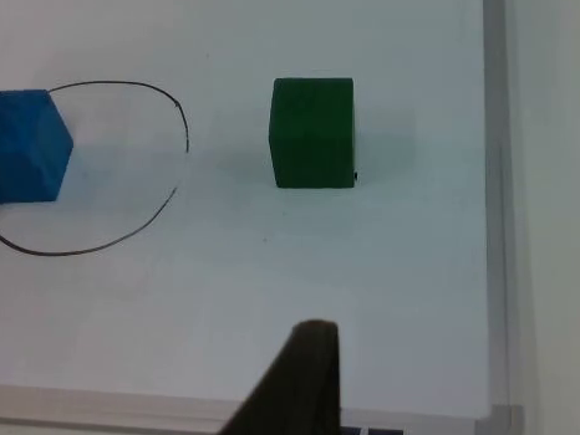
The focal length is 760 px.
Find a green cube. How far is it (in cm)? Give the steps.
Pixel: (314, 131)
Opposite edges: (311, 78), (311, 188)
Apparent size = 188 − 78 = 110 px
Real size ≈ 6.7 cm
Distance = focal length × real size ÷ apparent size = 760 × 6.7 ÷ 110 = 46.3 cm
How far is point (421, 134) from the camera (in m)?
0.49
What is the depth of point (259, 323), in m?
0.41
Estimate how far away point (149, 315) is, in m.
0.42
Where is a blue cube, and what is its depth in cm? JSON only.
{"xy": [20, 146], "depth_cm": 43.1}
